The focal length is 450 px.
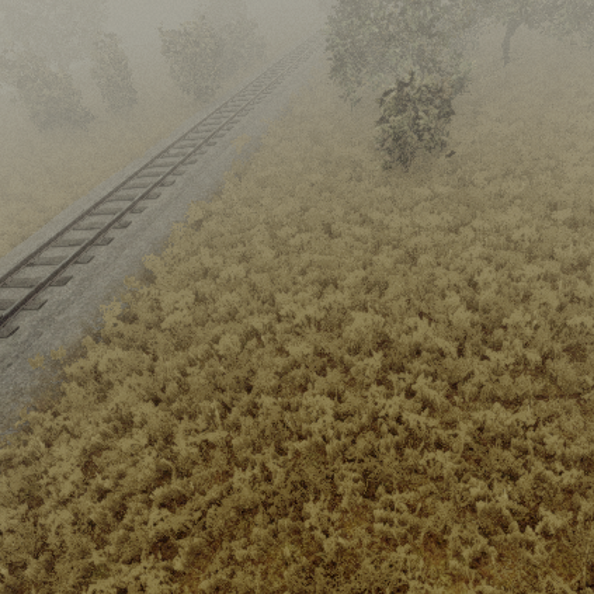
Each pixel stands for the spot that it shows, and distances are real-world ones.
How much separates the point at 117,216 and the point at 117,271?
3001 mm

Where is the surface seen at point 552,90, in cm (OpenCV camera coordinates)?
(1112, -890, 1893)

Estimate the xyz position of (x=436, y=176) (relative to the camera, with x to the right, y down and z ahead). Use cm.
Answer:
(455, -387, 1439)

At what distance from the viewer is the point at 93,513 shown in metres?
7.21

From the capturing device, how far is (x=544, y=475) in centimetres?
608

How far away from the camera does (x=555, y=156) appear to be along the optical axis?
46.9ft

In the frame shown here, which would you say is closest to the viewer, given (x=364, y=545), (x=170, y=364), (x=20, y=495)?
(x=364, y=545)

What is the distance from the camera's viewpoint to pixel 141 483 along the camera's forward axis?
7.60 meters

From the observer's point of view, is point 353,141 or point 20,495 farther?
point 353,141

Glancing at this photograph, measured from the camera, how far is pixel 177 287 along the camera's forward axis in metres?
12.4

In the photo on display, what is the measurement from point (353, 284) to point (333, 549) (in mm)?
6130

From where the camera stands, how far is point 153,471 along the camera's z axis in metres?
7.60

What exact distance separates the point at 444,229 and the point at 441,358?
5048 millimetres

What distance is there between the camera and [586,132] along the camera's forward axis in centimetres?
1537

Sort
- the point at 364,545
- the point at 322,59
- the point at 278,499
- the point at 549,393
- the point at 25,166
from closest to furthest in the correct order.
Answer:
the point at 364,545, the point at 278,499, the point at 549,393, the point at 25,166, the point at 322,59

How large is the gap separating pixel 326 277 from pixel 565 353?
19.1ft

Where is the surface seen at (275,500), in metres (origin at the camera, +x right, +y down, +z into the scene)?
(-0.29, 3.01, 6.49)

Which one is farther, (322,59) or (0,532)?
(322,59)

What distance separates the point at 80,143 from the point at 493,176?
21514 millimetres

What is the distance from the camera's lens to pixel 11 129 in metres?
32.2

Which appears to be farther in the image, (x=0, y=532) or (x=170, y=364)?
(x=170, y=364)

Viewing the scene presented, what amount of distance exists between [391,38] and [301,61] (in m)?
18.2
